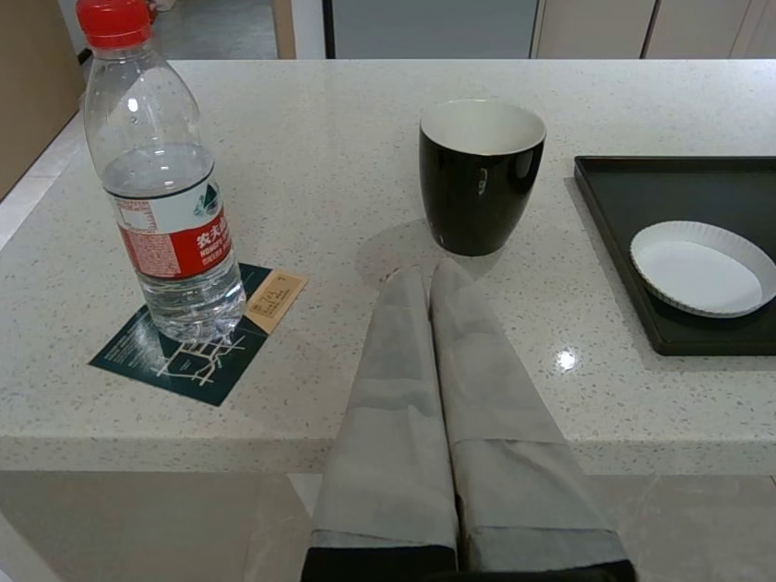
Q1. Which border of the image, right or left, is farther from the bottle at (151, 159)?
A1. Right.

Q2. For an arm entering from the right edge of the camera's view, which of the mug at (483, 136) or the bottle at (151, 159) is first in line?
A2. The mug.

